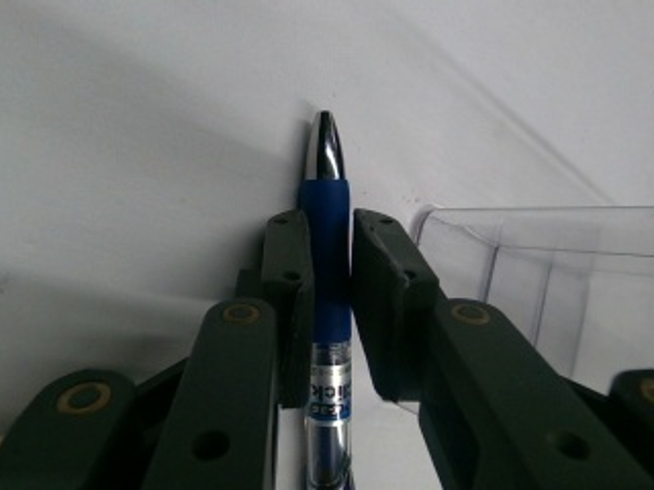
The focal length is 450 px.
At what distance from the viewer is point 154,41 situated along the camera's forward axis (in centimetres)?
8.6

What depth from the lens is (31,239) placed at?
0.244 feet

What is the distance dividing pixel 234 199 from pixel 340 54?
0.161 ft

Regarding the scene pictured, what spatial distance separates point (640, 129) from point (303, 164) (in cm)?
21.9

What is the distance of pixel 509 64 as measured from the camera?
0.163 metres

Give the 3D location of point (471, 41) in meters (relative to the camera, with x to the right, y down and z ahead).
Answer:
(0.047, -0.067, 0.149)

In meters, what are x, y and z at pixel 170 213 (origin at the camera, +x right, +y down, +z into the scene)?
(-0.032, -0.007, 0.090)

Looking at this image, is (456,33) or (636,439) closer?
(636,439)

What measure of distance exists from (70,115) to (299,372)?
6.2 cm

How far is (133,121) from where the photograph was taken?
84 millimetres

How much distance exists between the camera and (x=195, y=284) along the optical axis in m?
0.094

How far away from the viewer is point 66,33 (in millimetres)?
76

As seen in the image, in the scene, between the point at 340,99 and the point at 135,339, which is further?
the point at 340,99

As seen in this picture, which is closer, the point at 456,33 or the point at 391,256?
the point at 391,256

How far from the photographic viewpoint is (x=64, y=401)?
2.13 inches

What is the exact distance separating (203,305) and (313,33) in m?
0.071

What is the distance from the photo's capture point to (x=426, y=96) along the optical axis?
0.137 meters

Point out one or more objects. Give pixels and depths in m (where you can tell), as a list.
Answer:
- blue pen (328,297): 0.095 m
- desk (68,123): 0.077 m
- clear plastic organizer (579,284)
